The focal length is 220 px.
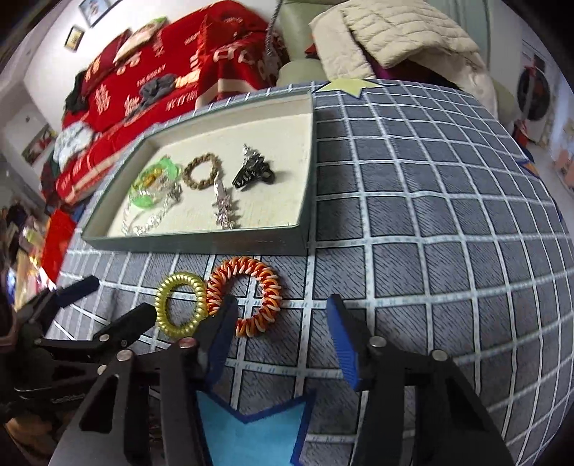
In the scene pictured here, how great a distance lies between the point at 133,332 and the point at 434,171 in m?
0.275

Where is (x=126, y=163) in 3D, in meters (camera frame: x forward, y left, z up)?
(0.278, 0.251, 0.132)

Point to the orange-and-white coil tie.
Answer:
[248, 295]

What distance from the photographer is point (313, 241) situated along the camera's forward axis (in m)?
0.159

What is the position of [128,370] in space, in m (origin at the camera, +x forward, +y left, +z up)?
(0.057, 0.056, -0.046)

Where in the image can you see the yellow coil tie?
[179,305]

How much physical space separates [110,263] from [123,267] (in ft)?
0.117

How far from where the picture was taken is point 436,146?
0.178 m

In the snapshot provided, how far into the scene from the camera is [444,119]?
19.9 centimetres

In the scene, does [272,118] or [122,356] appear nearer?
[122,356]

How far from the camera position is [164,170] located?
25.5 cm

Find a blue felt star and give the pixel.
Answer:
(248, 441)

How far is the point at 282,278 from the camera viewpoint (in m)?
0.150

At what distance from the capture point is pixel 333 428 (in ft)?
0.304

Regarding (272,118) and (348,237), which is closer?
(348,237)

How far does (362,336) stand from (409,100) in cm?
33.7

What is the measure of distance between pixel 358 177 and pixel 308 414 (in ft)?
0.602

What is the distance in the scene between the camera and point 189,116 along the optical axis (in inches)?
14.55

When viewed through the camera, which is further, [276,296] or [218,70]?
[218,70]

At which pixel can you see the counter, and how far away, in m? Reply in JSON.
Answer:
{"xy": [430, 222], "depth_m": 0.140}

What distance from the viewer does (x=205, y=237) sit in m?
0.147
